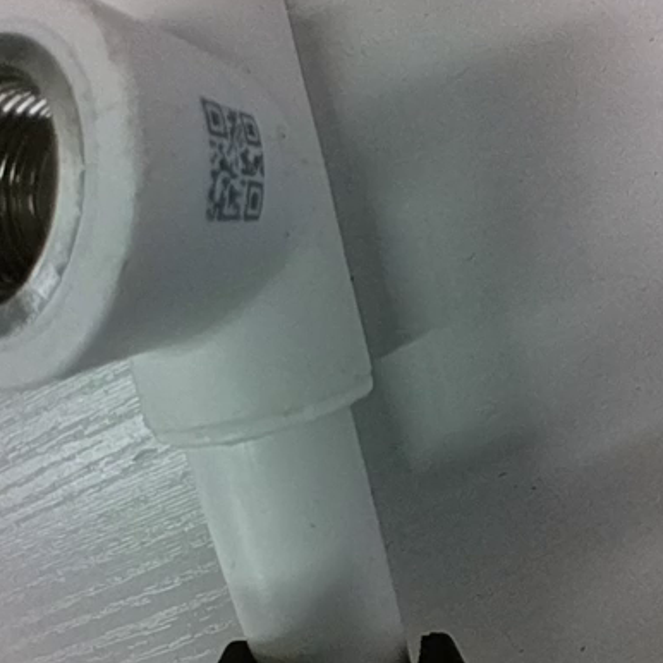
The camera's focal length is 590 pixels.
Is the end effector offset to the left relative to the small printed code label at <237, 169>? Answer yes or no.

no

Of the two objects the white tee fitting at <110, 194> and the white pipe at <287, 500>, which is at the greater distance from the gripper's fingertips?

the white tee fitting

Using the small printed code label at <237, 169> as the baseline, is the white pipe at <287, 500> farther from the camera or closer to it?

farther

